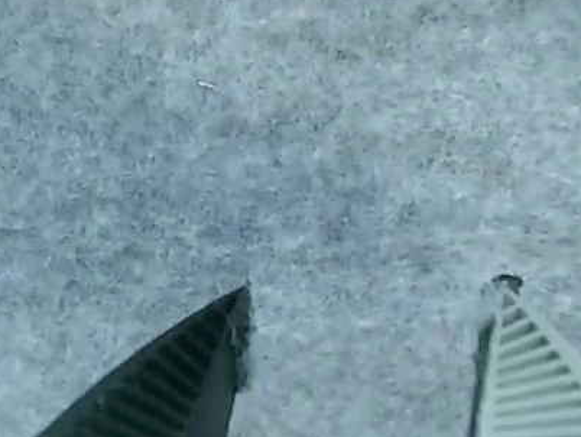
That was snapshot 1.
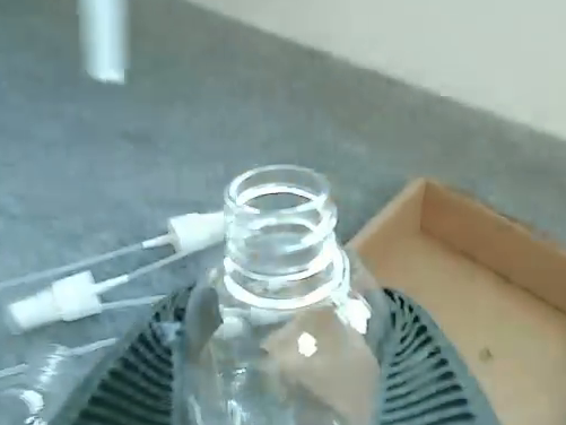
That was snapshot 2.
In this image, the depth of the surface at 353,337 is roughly 10.4 cm.
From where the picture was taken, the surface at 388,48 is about 45.3 cm away.
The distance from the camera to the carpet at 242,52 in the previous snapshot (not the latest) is 14.2 cm.
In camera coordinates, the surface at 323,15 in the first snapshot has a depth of 14.1 cm.
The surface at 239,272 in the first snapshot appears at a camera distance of 14.4 cm.
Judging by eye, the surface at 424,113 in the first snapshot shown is 14.1 cm from the camera.
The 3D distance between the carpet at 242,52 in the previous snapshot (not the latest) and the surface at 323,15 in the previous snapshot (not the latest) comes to 1.9 cm.
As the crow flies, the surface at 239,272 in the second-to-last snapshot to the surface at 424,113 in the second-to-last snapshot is 5.3 cm.
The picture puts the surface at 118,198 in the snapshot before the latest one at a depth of 14.4 cm.
